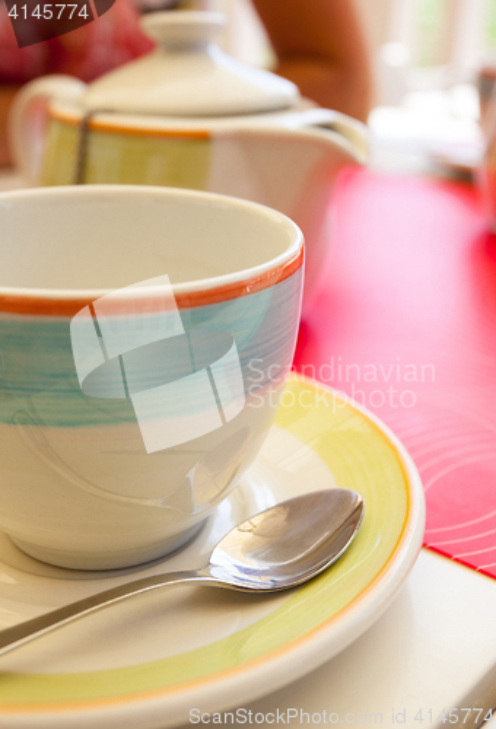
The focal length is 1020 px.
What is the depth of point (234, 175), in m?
0.421
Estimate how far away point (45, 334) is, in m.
0.266
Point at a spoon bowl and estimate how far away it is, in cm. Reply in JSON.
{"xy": [288, 541], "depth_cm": 30.1}
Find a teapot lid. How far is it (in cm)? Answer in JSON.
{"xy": [188, 75], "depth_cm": 45.9}
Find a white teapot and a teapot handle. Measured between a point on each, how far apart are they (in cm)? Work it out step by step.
White teapot: pixel (188, 130), depth ≈ 41.6 cm
Teapot handle: pixel (37, 120), depth ≈ 52.1 cm
Difference across the image ≈ 8.9 cm
Depth difference = 52.1 - 41.6 = 10.5 cm
Straight-line distance = sqrt(difference across the image^2 + depth difference^2) = sqrt(8.9^2 + 10.5^2) = 13.8 cm
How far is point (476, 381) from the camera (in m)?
0.401
